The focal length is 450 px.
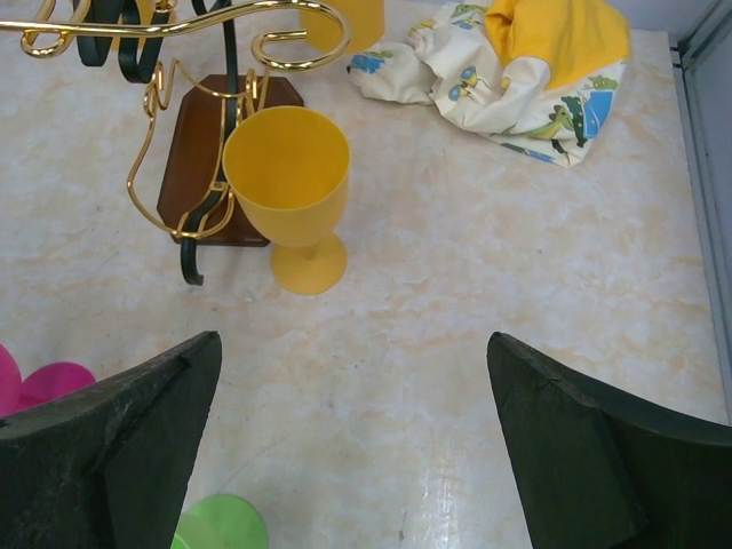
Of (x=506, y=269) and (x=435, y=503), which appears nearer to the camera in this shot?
(x=435, y=503)

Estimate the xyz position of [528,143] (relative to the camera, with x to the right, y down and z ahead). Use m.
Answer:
(0.180, -0.149, 0.493)

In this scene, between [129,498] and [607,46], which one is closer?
[129,498]

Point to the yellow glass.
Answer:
(288, 172)

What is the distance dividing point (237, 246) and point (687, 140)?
527mm

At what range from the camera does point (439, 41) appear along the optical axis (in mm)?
486

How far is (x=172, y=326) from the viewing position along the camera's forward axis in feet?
1.371

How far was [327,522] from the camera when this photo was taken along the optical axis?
0.362 meters

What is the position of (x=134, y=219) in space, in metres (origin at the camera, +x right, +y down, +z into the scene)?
(-0.238, -0.061, 0.458)

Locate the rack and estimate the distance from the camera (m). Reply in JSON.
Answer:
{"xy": [200, 137], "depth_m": 0.478}

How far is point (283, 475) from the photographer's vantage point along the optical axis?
0.374 m

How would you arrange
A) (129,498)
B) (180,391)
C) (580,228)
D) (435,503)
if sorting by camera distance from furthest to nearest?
(580,228) → (435,503) → (180,391) → (129,498)

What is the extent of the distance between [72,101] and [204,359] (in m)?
0.529

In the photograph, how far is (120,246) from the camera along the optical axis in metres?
0.446

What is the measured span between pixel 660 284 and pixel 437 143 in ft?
0.898

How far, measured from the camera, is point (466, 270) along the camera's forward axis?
0.447 metres

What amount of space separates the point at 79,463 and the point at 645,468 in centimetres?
9.1

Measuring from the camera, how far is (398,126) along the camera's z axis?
51.0 centimetres

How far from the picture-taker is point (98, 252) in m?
0.443
